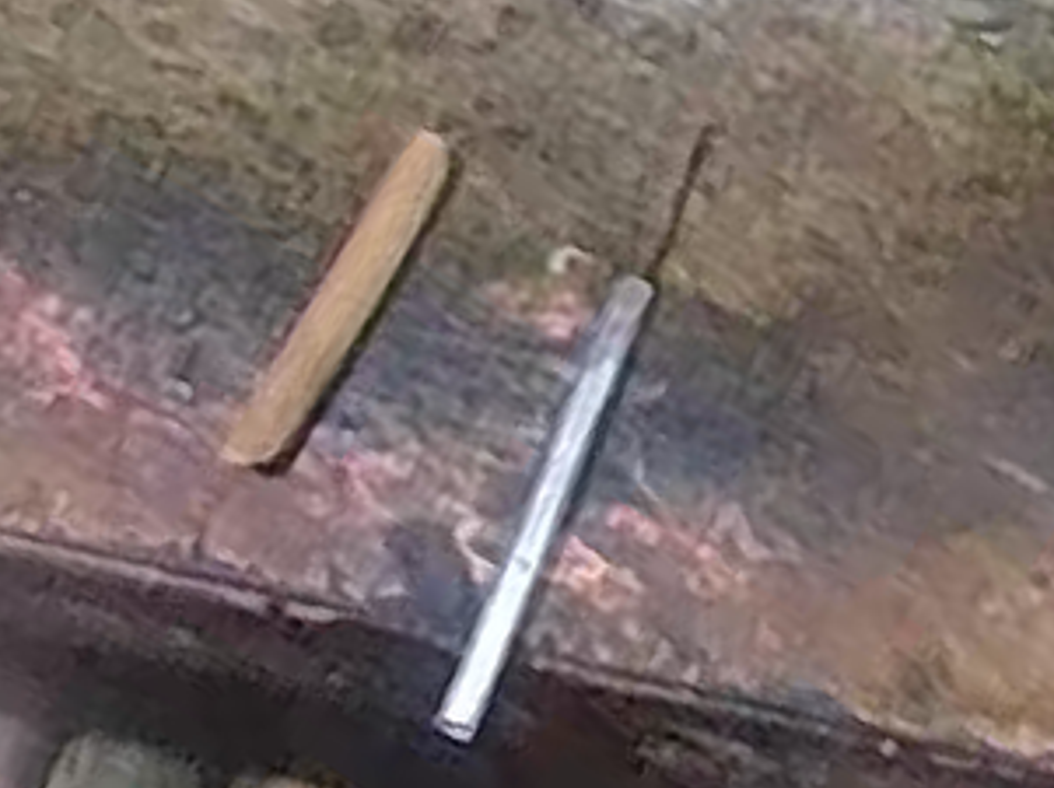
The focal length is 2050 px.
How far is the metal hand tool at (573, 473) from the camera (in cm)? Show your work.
Opposite edges: (701, 128), (456, 741)
True size across the view ≈ 21.7 cm
Size in the image = √((701 - 456)² + (741 - 128)²) = 660 px
Distance from the camera = focal length × true size / size in the image = 2050 × 21.7 / 660 = 67.4 cm
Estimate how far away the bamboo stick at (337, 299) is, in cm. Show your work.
Opposite edges: (444, 134), (246, 469)
True size across the view ≈ 13.2 cm
Size in the image = √((444 - 246)² + (469 - 134)²) = 389 px
Distance from the camera = focal length × true size / size in the image = 2050 × 13.2 / 389 = 69.6 cm
